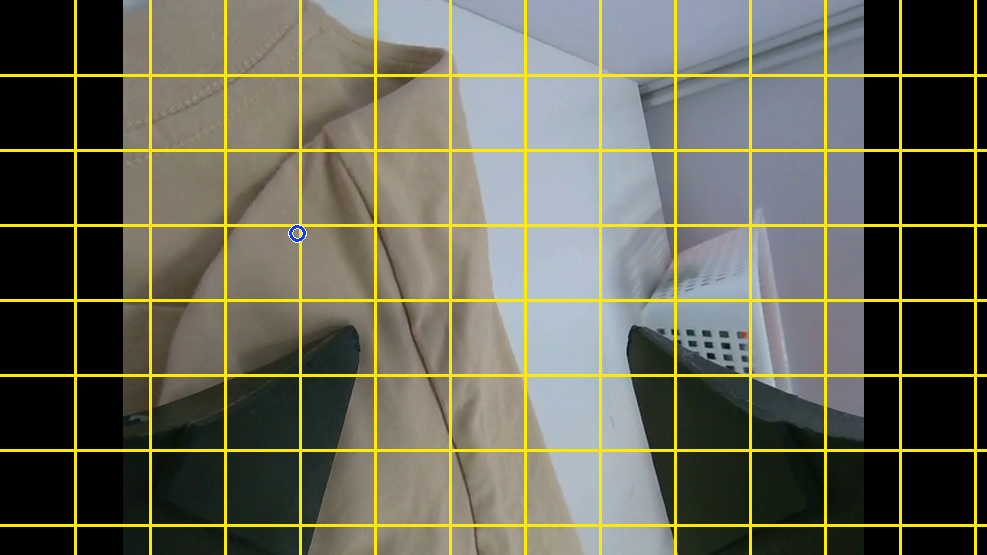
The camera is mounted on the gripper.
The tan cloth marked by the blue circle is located 0.07 m from the end effector's fingertips.
